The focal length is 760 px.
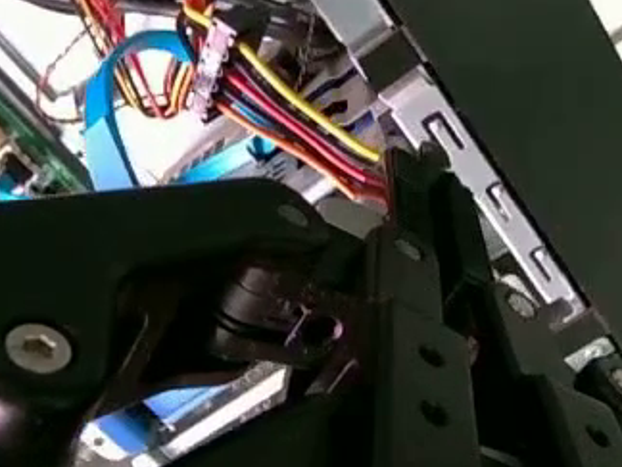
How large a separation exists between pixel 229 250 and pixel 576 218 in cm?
11.0

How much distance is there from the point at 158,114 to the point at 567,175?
15.8 cm

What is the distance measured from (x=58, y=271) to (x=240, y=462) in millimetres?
28

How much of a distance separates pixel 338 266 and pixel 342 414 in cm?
3.4

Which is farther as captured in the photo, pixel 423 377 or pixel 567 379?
pixel 567 379

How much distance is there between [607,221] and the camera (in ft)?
0.60

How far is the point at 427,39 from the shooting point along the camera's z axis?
16.2 cm

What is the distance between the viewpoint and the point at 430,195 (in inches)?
5.87

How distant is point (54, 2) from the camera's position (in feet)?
0.90

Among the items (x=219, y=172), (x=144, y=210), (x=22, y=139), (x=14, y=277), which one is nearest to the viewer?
(x=14, y=277)

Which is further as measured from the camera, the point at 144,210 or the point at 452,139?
the point at 452,139

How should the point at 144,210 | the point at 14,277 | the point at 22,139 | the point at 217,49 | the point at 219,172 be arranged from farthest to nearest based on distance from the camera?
1. the point at 22,139
2. the point at 219,172
3. the point at 217,49
4. the point at 144,210
5. the point at 14,277

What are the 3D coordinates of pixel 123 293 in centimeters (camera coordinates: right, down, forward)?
(-2.1, 0.7, 8.8)

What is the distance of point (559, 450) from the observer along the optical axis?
0.09 meters

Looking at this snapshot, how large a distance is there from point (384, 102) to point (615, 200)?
0.06 meters

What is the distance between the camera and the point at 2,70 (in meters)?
0.33

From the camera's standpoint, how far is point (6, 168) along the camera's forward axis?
314 millimetres

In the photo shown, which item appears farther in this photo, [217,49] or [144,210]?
[217,49]

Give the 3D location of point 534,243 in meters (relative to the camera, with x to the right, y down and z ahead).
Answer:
(0.057, 0.002, 0.189)

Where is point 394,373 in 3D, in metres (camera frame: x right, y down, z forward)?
(0.010, 0.016, 0.085)

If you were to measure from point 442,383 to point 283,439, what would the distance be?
20mm

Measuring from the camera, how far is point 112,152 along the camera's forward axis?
15.2 cm

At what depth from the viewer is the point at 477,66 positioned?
16.5cm
